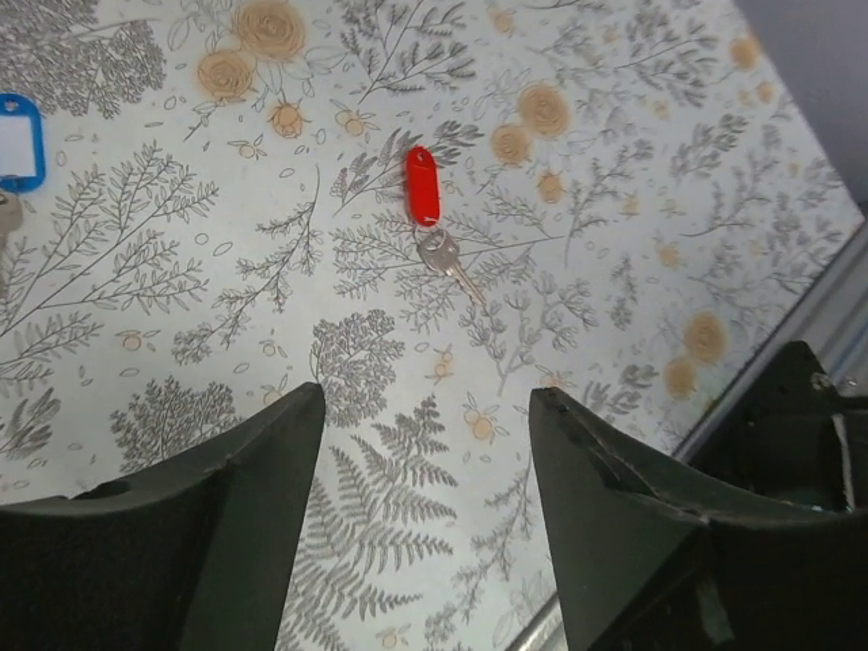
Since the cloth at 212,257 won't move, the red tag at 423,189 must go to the left in the image to meet it.
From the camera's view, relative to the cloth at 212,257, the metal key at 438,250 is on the right.
